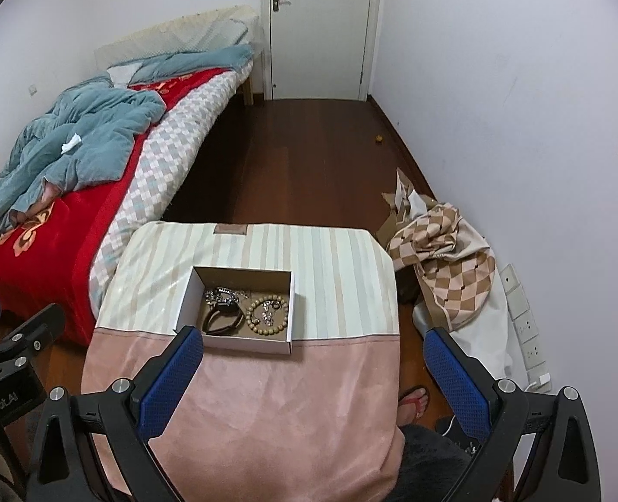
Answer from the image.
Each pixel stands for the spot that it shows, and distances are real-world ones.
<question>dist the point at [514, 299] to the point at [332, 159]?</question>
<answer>approx. 122.0 centimeters</answer>
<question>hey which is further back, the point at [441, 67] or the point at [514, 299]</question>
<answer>the point at [441, 67]</answer>
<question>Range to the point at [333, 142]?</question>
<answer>approx. 162.7 centimeters</answer>
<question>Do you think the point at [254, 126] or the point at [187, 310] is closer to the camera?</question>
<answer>the point at [187, 310]</answer>
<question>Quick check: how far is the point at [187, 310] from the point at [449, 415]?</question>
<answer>approx. 85.3 centimeters</answer>
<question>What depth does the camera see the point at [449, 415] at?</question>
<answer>approx. 67.4 centimeters</answer>
